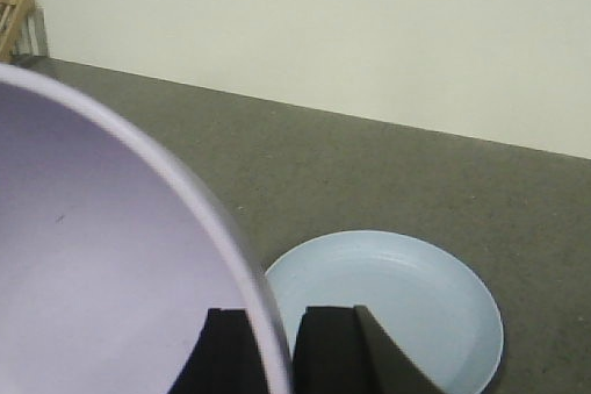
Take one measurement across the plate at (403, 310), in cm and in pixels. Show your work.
Actual size ≈ 22.0 cm
Endpoints: (271, 267), (503, 343)
Apparent size = √((503 - 271)² + (343 - 267)²) = 244 px
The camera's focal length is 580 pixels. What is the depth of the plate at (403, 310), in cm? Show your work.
Distance from the camera = focal length × actual size / apparent size = 580 × 22.0 / 244 = 52.3 cm
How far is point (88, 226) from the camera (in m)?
0.153
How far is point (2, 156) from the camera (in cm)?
13.9
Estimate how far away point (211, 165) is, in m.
0.788
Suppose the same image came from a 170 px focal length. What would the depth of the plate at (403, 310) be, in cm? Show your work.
Distance from the camera = focal length × actual size / apparent size = 170 × 22.0 / 244 = 15.3 cm
